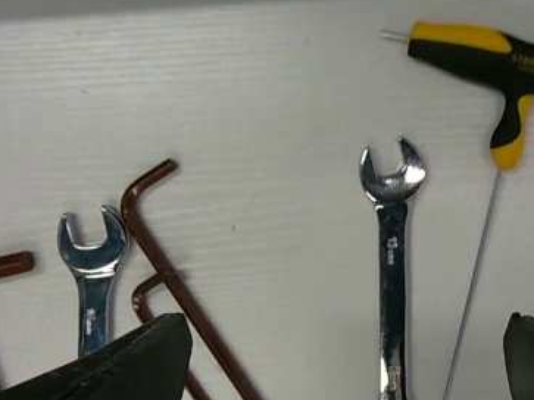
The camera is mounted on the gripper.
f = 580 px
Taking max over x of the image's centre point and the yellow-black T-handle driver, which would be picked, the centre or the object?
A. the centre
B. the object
B.
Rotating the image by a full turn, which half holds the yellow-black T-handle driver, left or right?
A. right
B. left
A.
